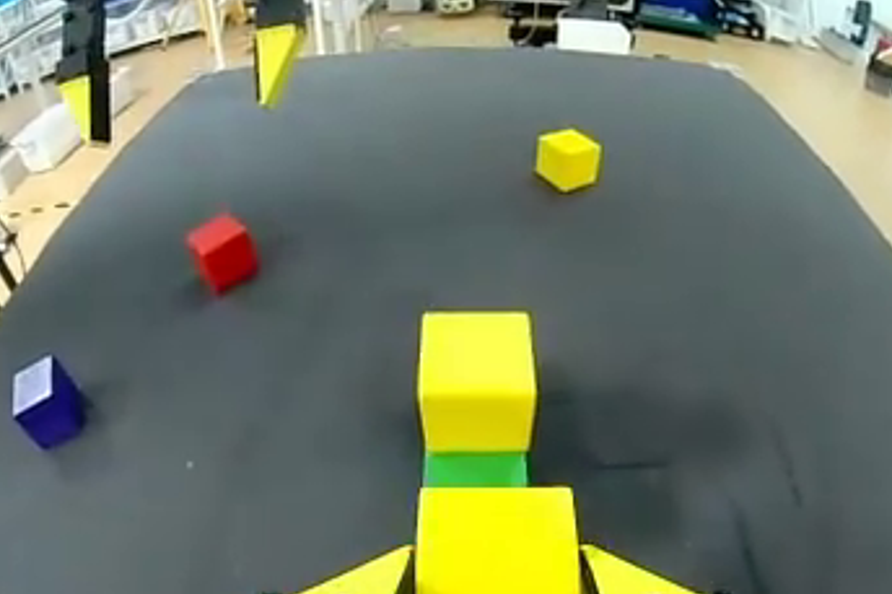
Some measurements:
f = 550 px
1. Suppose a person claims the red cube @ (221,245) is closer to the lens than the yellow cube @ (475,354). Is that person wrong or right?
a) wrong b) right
a
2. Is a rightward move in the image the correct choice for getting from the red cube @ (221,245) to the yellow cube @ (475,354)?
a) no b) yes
b
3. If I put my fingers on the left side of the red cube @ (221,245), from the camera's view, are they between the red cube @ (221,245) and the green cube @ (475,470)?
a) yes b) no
b
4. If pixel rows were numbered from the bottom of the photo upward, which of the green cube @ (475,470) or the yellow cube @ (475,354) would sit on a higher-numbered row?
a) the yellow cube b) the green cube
a
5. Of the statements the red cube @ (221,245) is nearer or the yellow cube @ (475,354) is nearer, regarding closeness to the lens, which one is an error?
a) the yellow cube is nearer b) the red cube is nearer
b
